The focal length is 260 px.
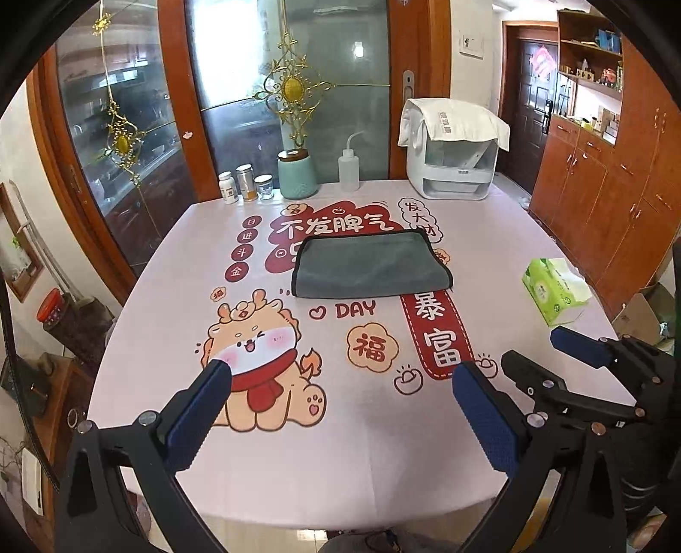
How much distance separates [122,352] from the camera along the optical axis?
39.6 cm

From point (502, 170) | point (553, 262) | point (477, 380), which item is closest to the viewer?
point (477, 380)

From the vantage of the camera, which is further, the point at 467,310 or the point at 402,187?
the point at 402,187

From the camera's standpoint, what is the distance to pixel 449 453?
0.27 metres

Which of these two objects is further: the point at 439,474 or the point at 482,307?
the point at 482,307

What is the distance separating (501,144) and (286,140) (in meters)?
0.66

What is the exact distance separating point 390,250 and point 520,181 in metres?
3.11

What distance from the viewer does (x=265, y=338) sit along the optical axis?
16.60 inches

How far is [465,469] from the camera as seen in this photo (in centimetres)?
25.0

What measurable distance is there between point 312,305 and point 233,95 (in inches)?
27.52

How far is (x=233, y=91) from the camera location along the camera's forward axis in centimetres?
62.0

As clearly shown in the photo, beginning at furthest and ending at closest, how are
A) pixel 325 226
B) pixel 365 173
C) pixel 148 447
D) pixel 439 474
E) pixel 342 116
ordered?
1. pixel 365 173
2. pixel 342 116
3. pixel 325 226
4. pixel 439 474
5. pixel 148 447

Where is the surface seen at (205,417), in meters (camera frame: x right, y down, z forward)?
(-0.051, 0.053, 0.080)

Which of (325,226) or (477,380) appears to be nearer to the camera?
(477,380)

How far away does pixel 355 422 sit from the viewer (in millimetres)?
317

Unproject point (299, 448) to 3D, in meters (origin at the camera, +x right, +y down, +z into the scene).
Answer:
(-0.054, 0.226, 0.292)

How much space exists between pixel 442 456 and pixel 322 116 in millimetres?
890

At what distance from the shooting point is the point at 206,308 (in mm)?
477

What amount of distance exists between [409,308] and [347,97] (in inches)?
26.11

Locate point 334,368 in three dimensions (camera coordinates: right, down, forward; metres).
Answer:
(-0.009, 0.138, 0.379)

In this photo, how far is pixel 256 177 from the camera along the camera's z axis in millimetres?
839

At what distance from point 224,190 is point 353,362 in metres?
0.68

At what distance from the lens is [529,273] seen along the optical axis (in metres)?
0.45
